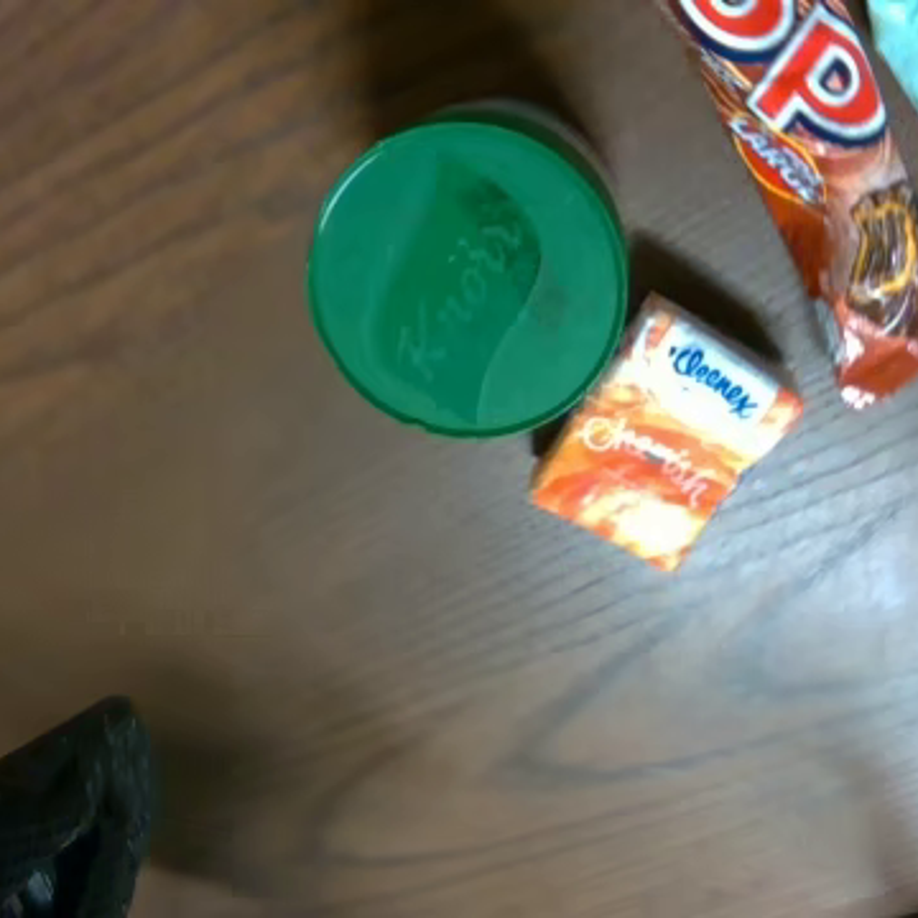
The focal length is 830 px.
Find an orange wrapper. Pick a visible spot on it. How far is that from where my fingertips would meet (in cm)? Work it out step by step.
Where the fingertips would meet: pixel (548, 759), depth ~ 9.5 cm
Orange wrapper: pixel (687, 416), depth ~ 23.1 cm
Forward = object depth - fingertip depth = 23.1 - 9.5 = 13.6 cm
Right of the fingertips ~ 3.8 cm
Down from the fingertips ~ -4.5 cm
Straight-line distance = sqrt(forward**2 + right**2 + down**2) = sqrt(13.6**2 + 3.8**2 + (-4.5)**2) = 14.8 cm
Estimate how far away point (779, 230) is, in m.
0.238
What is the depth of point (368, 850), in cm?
36.2
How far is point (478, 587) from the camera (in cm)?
29.9
